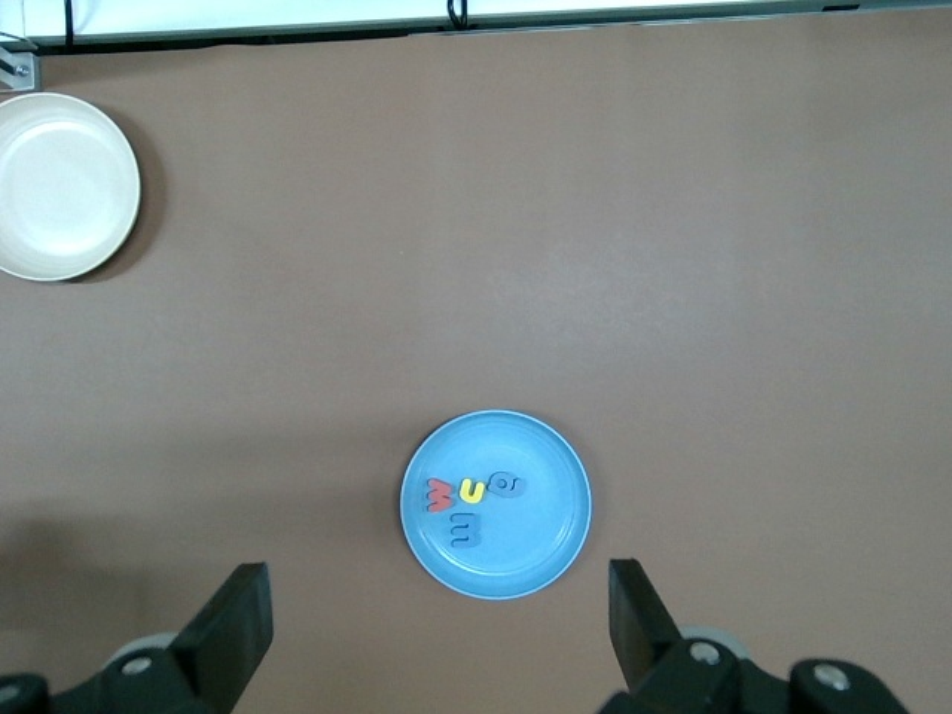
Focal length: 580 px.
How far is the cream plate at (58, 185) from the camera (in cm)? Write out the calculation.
Physical size ≈ 19.5 cm
Edges: (71, 97), (71, 278)
Size in the image = 278 - 97 = 181 px
Distance from the camera = focal length × physical size / size in the image = 580 × 19.5 / 181 = 62.5 cm
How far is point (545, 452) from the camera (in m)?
0.610
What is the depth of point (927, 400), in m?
0.608
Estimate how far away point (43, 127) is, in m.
0.627
